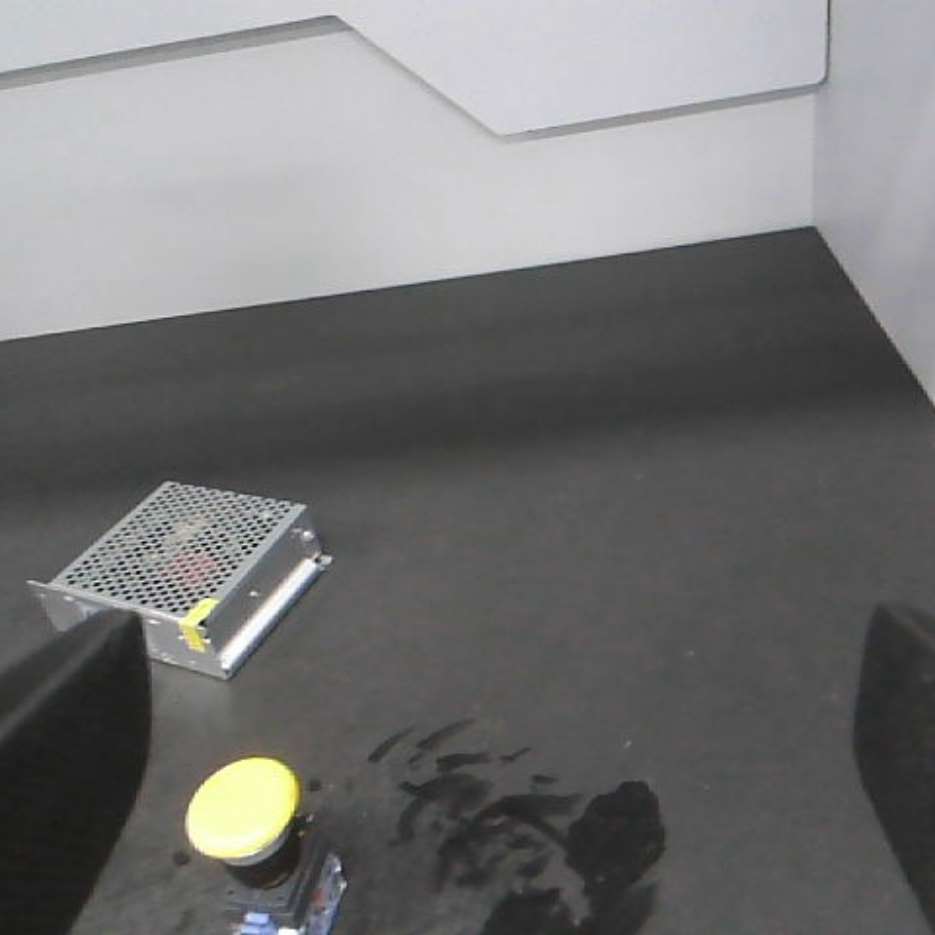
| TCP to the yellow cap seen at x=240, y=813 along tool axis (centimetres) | 16.9 |
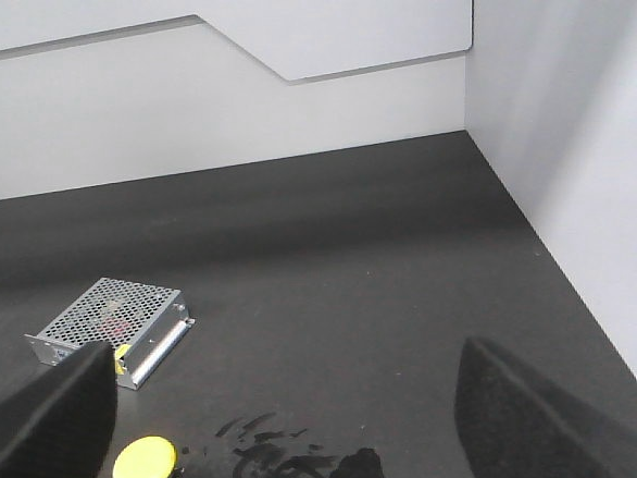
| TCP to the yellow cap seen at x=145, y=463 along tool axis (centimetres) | 16.5 |
